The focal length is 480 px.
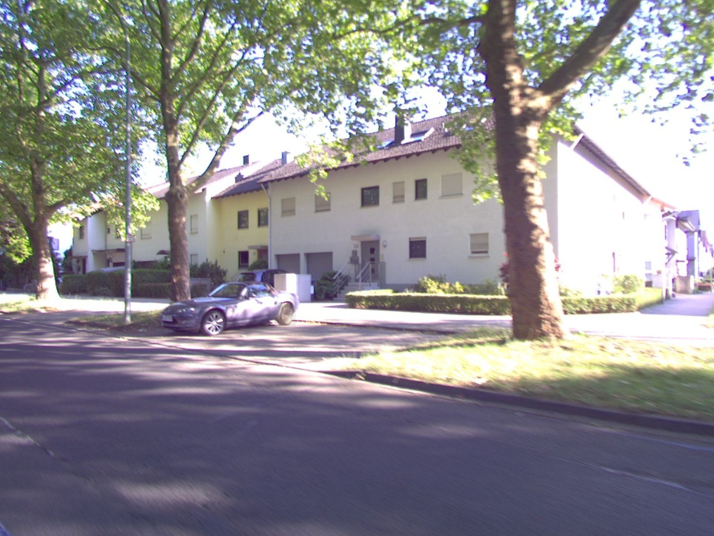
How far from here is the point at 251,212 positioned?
32826mm

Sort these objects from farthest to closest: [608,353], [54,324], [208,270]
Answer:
[208,270] > [54,324] > [608,353]

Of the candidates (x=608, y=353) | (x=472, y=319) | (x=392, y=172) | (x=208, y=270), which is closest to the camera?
(x=608, y=353)

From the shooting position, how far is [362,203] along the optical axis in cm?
2510

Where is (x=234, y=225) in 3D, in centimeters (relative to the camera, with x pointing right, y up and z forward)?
(-856, 288, 3392)

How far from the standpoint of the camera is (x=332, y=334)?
11779 mm

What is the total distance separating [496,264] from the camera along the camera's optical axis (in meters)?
20.5

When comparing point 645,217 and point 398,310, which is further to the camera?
point 645,217

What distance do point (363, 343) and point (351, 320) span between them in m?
3.71

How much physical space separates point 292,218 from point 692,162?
21.3 m

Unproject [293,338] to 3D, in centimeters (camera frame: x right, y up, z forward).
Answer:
(-147, -160, 1122)

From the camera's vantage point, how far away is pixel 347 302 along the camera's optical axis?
2273cm

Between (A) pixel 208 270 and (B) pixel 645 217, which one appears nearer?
(A) pixel 208 270

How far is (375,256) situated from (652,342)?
629 inches

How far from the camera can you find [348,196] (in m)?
25.6

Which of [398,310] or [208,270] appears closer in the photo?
[398,310]

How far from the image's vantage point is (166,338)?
11.7 meters

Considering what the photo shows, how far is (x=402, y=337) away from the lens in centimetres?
1106

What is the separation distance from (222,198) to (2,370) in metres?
26.5

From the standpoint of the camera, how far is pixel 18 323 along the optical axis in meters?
16.5

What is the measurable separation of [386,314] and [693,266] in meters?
66.4

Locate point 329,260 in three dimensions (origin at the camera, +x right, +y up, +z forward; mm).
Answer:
(-1533, 380, 26733)

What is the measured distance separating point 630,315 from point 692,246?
6282 centimetres
